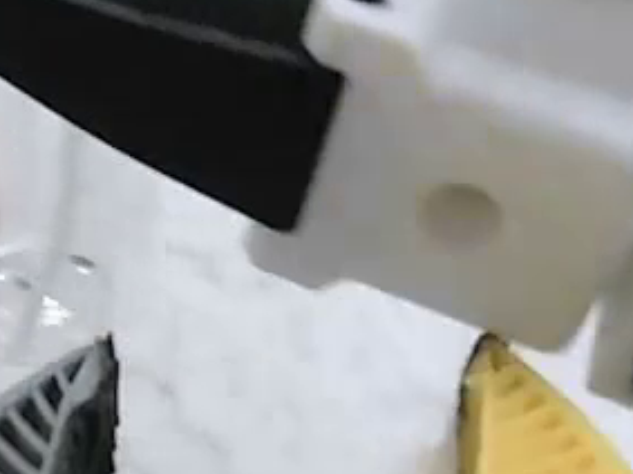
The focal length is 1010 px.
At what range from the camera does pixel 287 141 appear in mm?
127

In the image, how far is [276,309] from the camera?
0.35 meters

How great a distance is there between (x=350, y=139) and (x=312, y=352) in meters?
0.22

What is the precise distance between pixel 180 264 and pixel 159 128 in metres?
0.23

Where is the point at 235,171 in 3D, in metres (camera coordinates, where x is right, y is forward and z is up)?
(-0.010, 0.130, 0.009)

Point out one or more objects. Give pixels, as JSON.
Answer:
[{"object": "held bottle", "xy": [5, 197]}]

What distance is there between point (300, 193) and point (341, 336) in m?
0.22

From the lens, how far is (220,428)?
0.33 m

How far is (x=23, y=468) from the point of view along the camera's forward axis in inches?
3.85

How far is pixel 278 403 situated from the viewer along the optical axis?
333 millimetres

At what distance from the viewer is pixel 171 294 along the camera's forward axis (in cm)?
35.1

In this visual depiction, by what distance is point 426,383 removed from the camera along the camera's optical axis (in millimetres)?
342

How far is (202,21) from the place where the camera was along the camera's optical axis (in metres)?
0.12

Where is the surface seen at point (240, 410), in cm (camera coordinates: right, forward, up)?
(-2.5, 32.9, -5.6)
